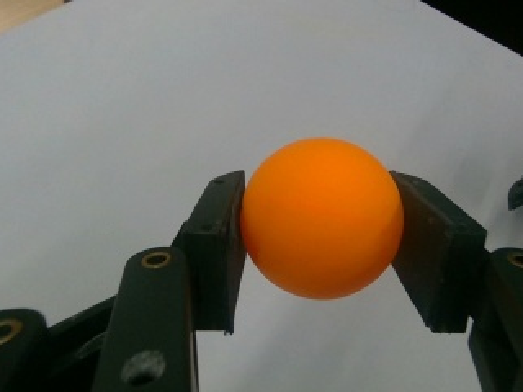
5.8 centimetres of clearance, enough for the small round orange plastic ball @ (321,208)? Yes.
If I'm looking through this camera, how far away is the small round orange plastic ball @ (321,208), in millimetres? Its depth is about 82 millimetres.
